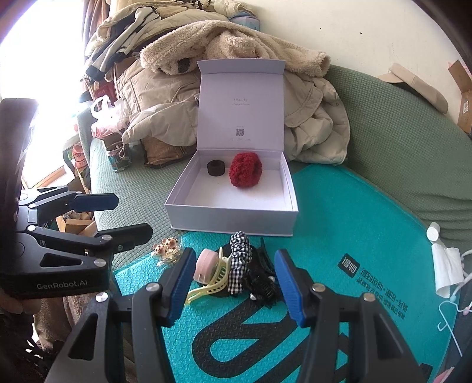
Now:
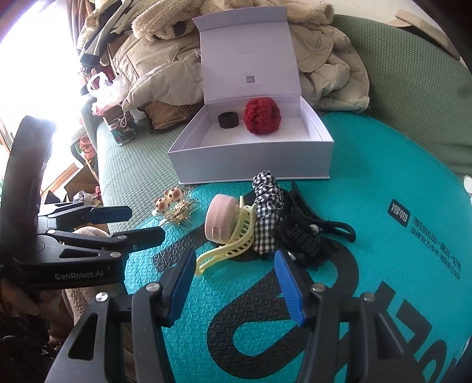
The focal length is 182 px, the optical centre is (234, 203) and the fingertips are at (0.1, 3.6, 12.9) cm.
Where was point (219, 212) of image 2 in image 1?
[204, 264]
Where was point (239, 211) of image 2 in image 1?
[218, 260]
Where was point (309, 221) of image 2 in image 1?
[268, 274]
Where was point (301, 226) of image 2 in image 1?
[261, 278]
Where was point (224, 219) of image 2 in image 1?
[207, 269]
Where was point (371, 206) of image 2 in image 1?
[323, 261]
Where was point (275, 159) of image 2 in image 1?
[250, 219]
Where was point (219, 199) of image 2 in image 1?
[205, 254]
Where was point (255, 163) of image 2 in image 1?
[234, 220]
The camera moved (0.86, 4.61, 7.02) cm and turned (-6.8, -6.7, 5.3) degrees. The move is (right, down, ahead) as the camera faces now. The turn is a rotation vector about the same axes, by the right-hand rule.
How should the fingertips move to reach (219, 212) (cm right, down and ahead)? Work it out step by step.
Same point in image 1: (204, 264)
Lens distortion: too large to triangulate
Estimated depth ≈ 16.7 cm
Right of the camera = (x - centre x) × depth / focal length = (219 - 234) × 16.7 / 182 = -1.4 cm
Down from the camera = (y - centre y) × depth / focal length = (212 - 203) × 16.7 / 182 = 0.8 cm
Offset = (right, down, depth) - fingertips = (-1.4, 0.8, 16.7) - (0.1, 3.6, 12.9) = (-1.5, -2.8, 3.8) cm
Would closing now pinch that exact spot? no
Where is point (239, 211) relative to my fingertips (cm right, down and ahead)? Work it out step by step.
Same point in image 1: (218, 260)
Lens distortion: too large to triangulate
Estimated depth ≈ 18.8 cm
Right of the camera = (x - centre x) × depth / focal length = (239 - 234) × 18.8 / 182 = 0.5 cm
Down from the camera = (y - centre y) × depth / focal length = (211 - 203) × 18.8 / 182 = 0.8 cm
Offset = (right, down, depth) - fingertips = (0.5, 0.8, 18.8) - (0.1, 3.6, 12.9) = (0.4, -2.8, 5.9) cm
Would closing now pinch that exact spot? no
